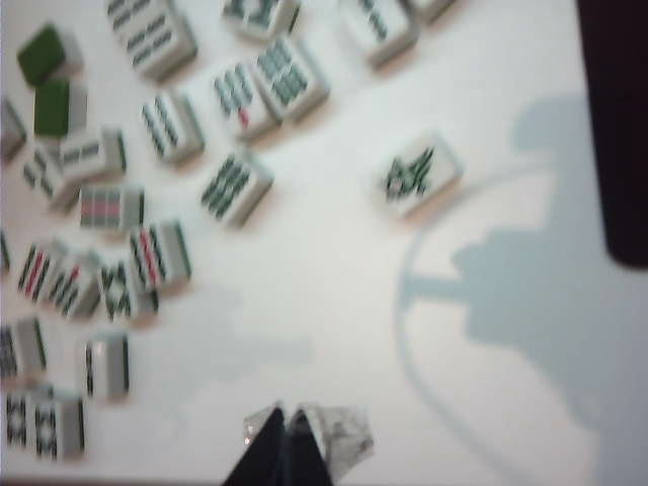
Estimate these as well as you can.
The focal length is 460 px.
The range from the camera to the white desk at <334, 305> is 31.1 centimeters.
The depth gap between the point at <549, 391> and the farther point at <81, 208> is 9.3 centimeters.
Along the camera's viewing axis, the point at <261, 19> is 30.4 centimeters out.
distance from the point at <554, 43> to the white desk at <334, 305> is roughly 20.6 centimeters
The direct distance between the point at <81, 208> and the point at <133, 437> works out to 18.7 centimeters.
